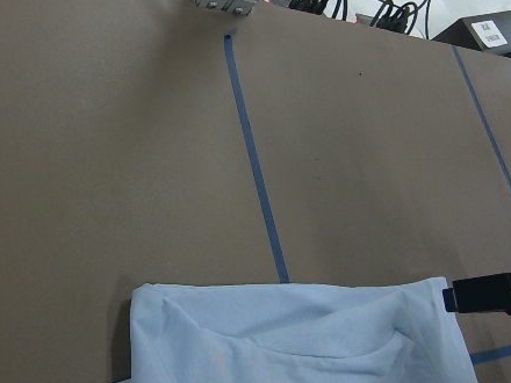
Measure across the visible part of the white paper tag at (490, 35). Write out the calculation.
Physical size ≈ 4.9 cm
Endpoints: (481, 21), (497, 46)
Size in the image = √((497 − 481)² + (46 − 21)²) = 30 px
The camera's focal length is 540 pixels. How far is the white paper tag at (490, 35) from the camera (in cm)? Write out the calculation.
Distance = focal length × physical size / size in the image = 540 × 4.9 / 30 = 88.2 cm
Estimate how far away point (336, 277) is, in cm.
48.0
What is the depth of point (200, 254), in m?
0.427
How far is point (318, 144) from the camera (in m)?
0.547
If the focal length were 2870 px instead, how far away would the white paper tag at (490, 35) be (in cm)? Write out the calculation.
Distance = focal length × physical size / size in the image = 2870 × 4.9 / 30 = 468.8 cm
